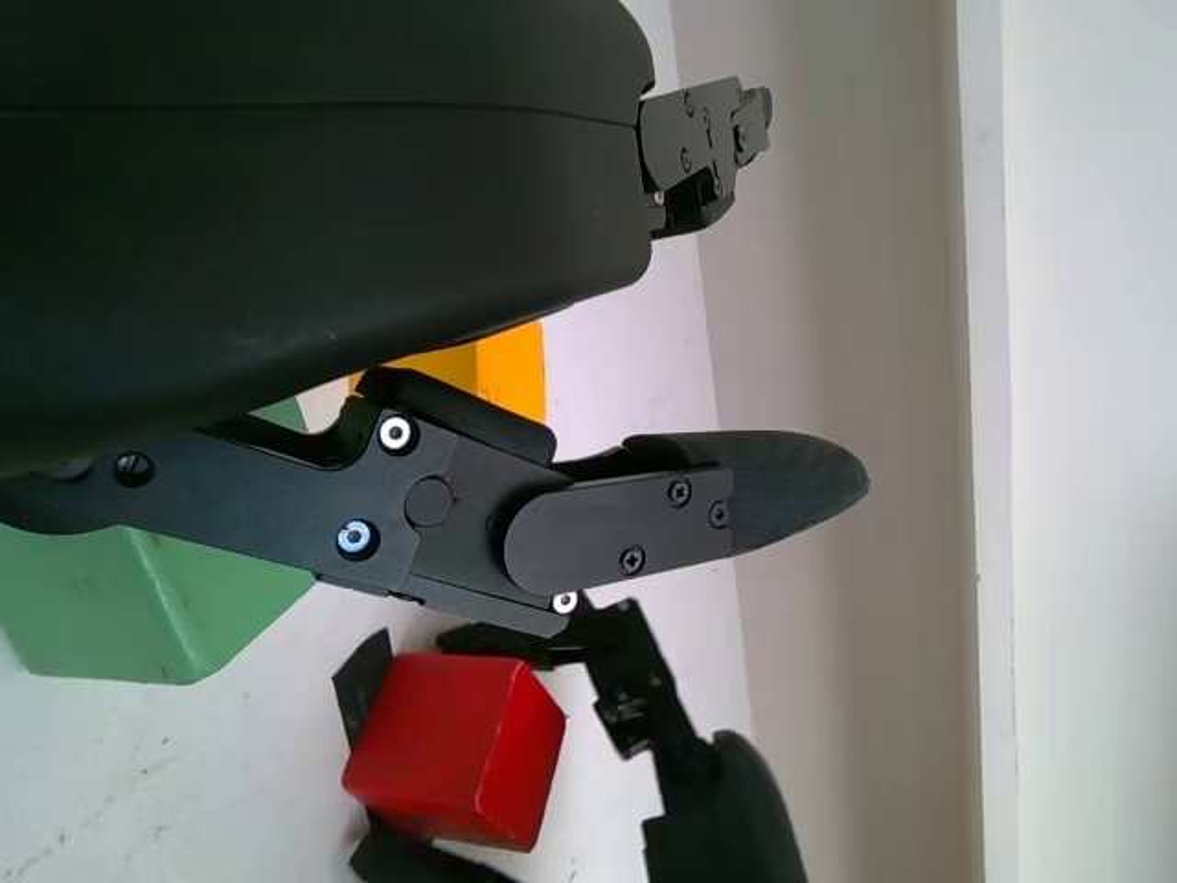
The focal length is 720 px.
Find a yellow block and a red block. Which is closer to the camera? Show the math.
Yellow block: at (501, 368), depth ≈ 22.8 cm
Red block: at (455, 755), depth ≈ 20.3 cm
Compare the depths: 20.3 < 22.8
Answer: red block
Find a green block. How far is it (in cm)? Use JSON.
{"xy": [120, 602], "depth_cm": 11.9}
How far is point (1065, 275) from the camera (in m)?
0.548
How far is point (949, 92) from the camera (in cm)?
53.0
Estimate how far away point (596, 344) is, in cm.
44.9
